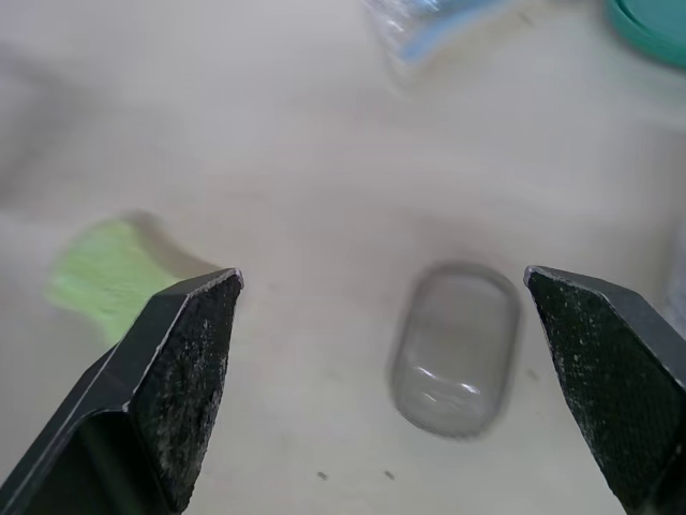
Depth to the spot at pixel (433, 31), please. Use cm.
~25.1 cm
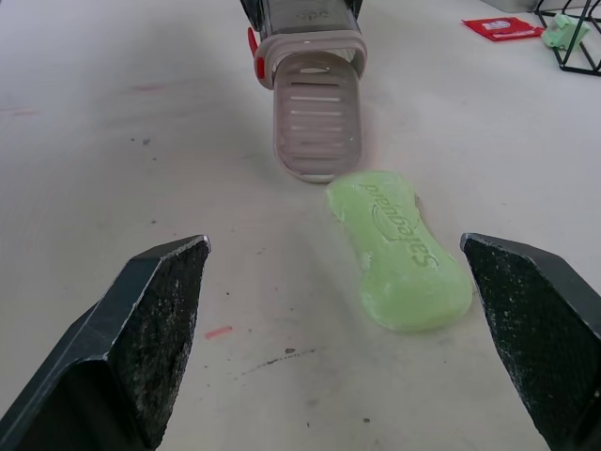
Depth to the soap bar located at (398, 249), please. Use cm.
~15.9 cm
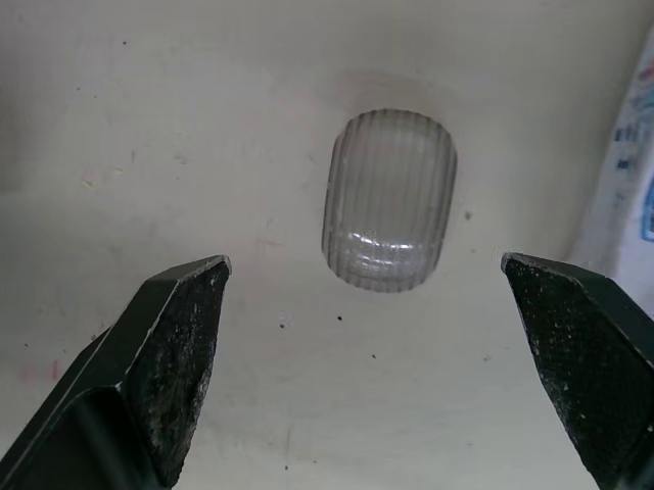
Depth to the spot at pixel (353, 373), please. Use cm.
~16.8 cm
